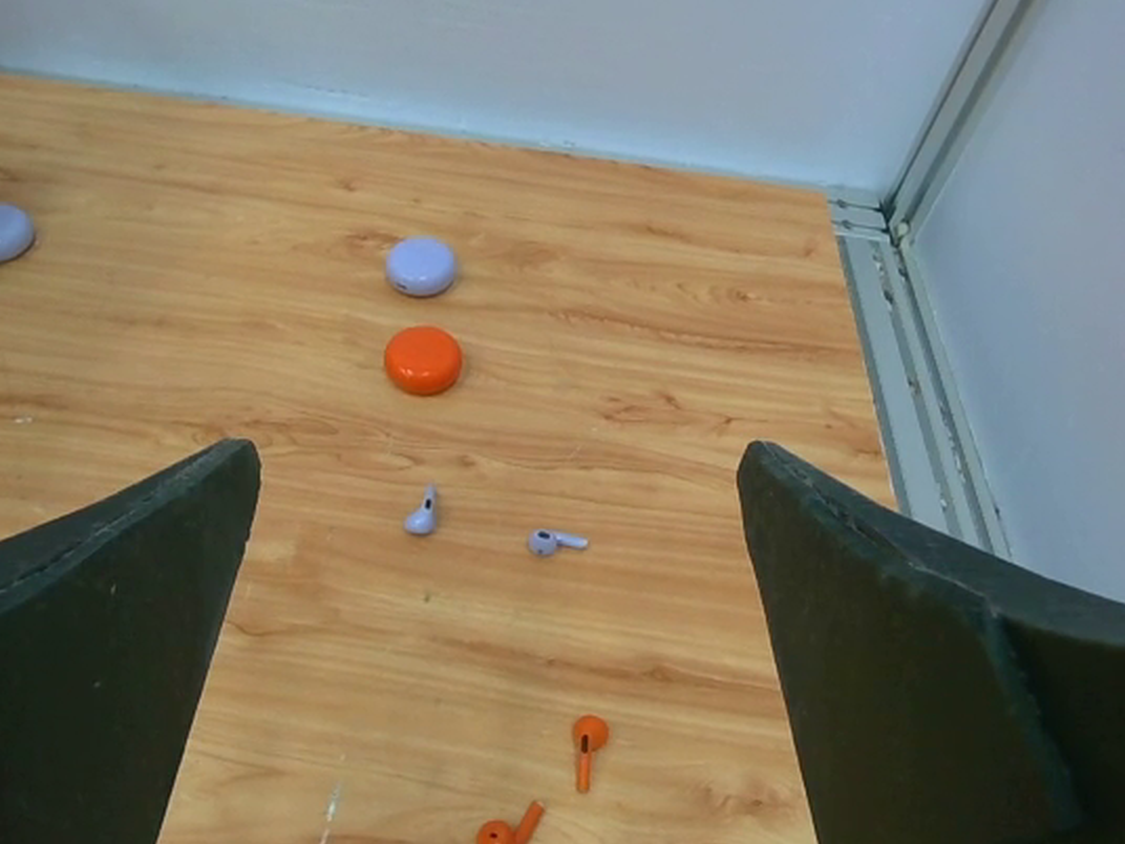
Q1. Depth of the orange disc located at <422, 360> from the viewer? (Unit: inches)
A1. Approx. 20.1 in

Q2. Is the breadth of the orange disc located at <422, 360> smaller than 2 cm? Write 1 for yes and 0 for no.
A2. 0

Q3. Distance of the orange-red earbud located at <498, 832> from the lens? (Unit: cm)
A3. Approx. 34.8 cm

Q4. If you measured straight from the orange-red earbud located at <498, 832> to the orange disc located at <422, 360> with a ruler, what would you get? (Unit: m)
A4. Approx. 0.265 m

